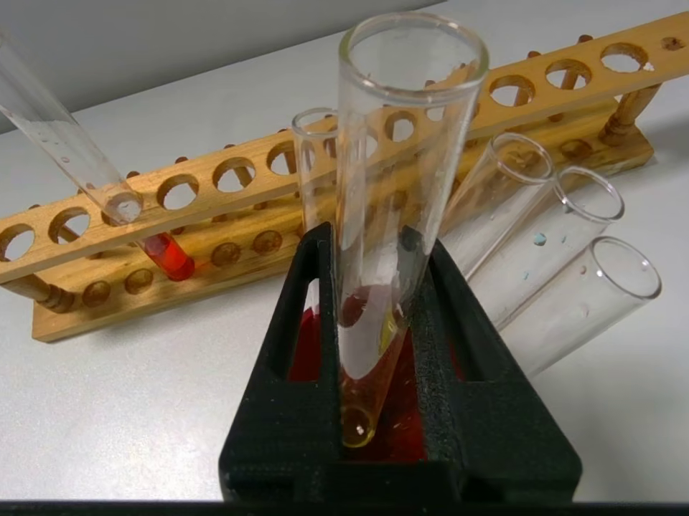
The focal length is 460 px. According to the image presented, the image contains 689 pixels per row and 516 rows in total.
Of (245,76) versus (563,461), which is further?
(245,76)

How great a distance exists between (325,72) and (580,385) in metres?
0.30

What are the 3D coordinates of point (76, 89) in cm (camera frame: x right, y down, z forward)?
(-24.1, -15.1, 40.4)

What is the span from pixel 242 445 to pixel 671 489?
0.25 metres

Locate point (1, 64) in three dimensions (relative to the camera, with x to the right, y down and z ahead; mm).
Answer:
(-110, -62, 143)

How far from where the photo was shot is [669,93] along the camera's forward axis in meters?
0.34

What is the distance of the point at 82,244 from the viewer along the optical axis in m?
0.23

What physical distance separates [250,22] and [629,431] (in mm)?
405

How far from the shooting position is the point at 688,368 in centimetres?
25.5

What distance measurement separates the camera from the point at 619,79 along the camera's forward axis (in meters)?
0.24

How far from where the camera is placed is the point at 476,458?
0.222 feet

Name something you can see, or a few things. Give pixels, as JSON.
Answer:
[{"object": "wooden rack", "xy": [217, 216]}]

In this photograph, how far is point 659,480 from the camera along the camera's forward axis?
233mm

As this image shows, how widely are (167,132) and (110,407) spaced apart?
22.3cm

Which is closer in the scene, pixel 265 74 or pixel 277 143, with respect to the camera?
pixel 277 143

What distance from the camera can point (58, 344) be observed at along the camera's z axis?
0.999 feet

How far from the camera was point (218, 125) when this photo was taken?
1.244 ft
